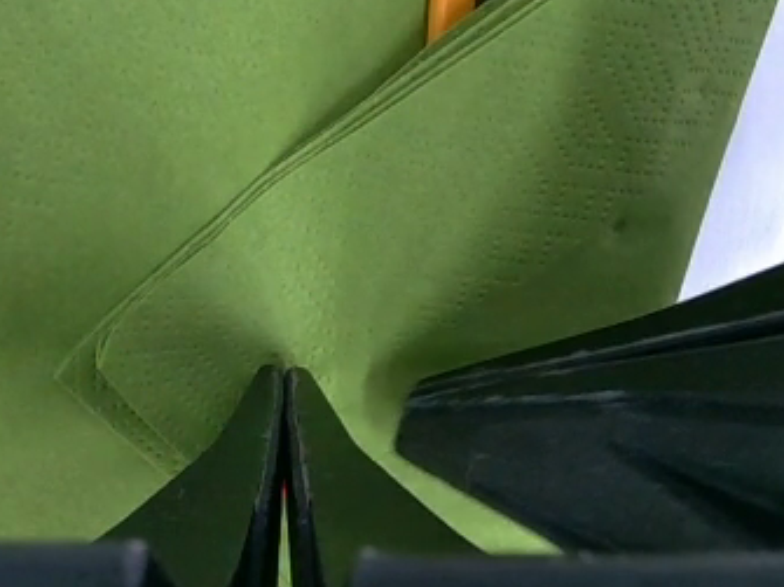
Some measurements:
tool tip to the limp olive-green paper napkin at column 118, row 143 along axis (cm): 1.4
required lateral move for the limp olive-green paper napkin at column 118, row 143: left
